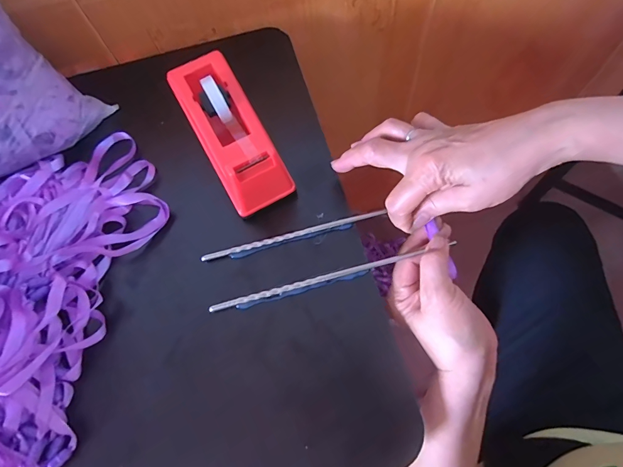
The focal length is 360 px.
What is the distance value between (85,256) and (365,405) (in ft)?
0.951

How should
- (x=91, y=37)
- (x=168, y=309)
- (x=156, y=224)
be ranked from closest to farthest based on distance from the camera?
1. (x=168, y=309)
2. (x=156, y=224)
3. (x=91, y=37)

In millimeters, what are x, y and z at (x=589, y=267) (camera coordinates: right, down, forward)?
(415, 50, 532)

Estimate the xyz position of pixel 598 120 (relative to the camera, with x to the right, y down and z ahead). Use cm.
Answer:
(18.5, -7.3, 23.0)

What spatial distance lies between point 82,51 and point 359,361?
50.0 centimetres

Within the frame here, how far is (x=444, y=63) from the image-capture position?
0.623 meters

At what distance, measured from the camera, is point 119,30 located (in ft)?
1.468

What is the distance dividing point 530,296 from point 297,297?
442mm

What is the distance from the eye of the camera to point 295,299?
0.306 m

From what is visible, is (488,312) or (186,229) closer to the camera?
(186,229)

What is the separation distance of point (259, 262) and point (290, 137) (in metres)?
0.143

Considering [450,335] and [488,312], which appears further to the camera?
[488,312]

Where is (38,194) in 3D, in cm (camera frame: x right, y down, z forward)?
(-26.2, -3.7, 34.2)

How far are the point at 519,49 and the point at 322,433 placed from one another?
2.528 ft

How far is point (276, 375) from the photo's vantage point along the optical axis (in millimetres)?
284

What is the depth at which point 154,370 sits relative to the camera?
29.8cm

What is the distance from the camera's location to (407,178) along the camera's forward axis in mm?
277

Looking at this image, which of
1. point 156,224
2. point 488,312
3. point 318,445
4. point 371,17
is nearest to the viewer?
point 318,445

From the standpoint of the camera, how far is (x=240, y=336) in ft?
0.971

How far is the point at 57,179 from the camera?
0.363 metres

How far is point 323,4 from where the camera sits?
48.7cm

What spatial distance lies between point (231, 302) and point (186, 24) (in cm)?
37.5
